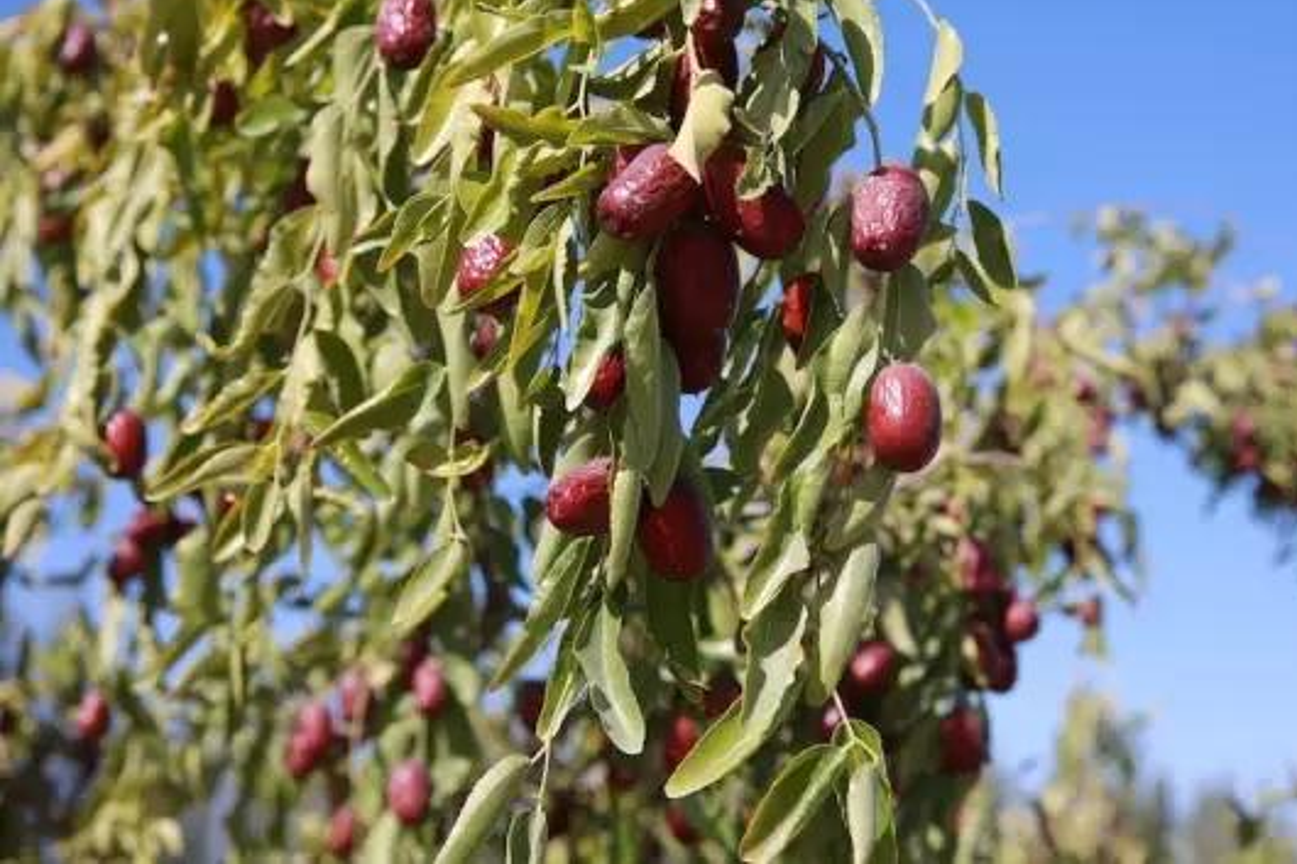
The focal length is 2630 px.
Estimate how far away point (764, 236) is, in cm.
81.6
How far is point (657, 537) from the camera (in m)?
0.827
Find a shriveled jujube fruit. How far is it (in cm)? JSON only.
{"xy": [696, 280], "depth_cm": 81.4}
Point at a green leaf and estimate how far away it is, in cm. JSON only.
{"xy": [644, 383], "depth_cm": 78.6}
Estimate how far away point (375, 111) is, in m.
1.072
